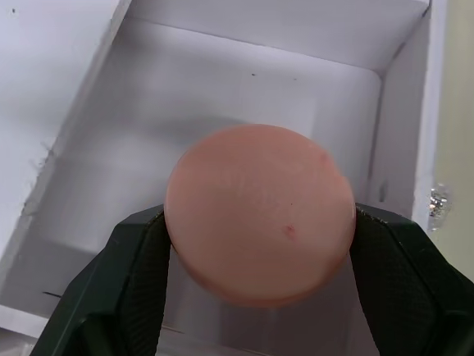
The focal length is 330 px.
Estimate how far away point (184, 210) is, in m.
0.08
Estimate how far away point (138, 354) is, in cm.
6.4
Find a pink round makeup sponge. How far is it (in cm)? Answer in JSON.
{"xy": [260, 202], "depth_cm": 8.1}
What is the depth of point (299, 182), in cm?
8.3
